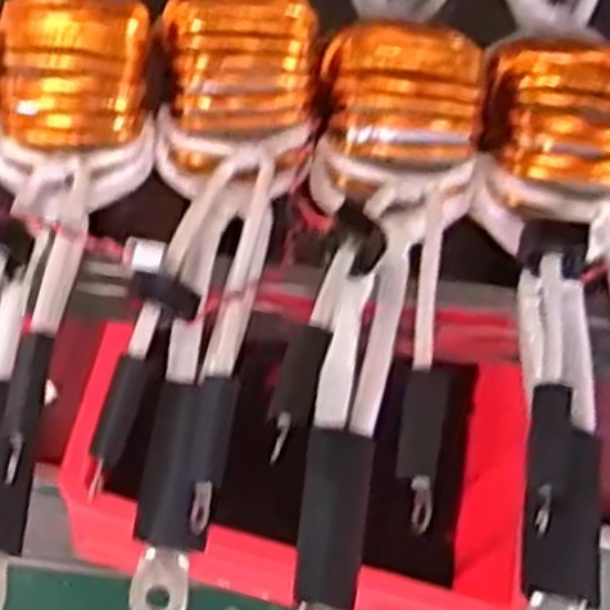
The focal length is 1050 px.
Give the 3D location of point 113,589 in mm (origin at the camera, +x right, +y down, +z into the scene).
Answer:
(-242, 357, 1299)

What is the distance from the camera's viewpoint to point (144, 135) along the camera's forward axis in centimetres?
42.6

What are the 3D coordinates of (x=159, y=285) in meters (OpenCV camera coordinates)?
(-0.057, -0.008, 0.400)

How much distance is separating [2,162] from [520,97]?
0.213 meters

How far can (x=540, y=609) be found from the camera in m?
0.408

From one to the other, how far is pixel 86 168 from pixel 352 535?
0.175m

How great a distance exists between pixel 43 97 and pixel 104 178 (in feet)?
0.154

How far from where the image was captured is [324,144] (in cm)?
43.7

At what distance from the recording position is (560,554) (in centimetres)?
40.8

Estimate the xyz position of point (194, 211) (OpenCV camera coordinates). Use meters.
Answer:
(-0.045, -0.038, 0.422)

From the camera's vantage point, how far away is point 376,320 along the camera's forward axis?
433 millimetres

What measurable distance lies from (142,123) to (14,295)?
88 mm

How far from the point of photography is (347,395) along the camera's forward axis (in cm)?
41.7

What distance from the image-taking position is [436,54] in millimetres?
443

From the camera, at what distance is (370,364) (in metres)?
0.429

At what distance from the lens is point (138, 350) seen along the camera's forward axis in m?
0.397
